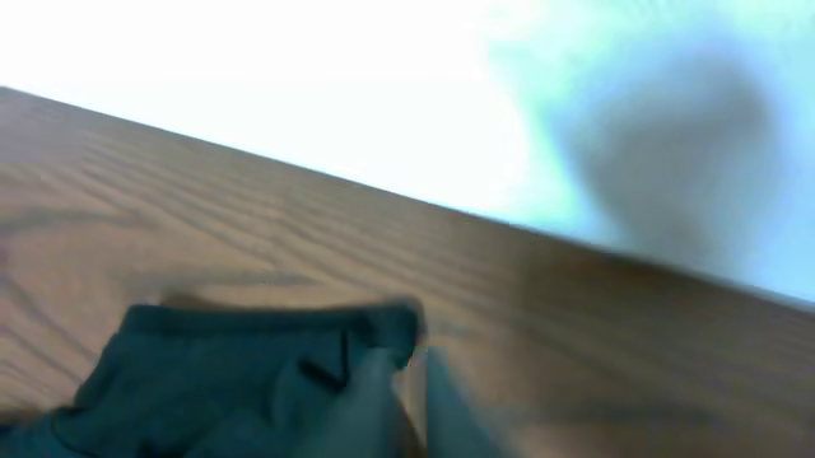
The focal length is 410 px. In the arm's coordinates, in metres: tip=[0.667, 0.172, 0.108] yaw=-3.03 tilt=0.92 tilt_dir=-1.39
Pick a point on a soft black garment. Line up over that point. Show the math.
Soft black garment: at (217, 383)
Spot straight below the gripper: (425, 413)
Offset right in the picture ≈ -0.098 m
Offset up in the picture ≈ 0.011 m
Picture right, in the arm's axes = (cos(yaw), sin(yaw)) = (cos(-3.03), sin(-3.03)) = (-0.994, -0.111)
Picture up, in the arm's axes = (-sin(yaw), cos(yaw)) = (0.111, -0.994)
Move = offset right × picture right + offset up × picture up = -0.098 × (-0.994, -0.111) + 0.011 × (0.111, -0.994) = (0.099, 0.000) m
New position = tip + move = (0.667, 0.172) + (0.099, 0.000) = (0.766, 0.172) m
Length of the move = √(0.099² + 0.000²) = 0.099 m
Lined up to begin with (within 0.02 m)? 0.099 ≥ 0.02, so no
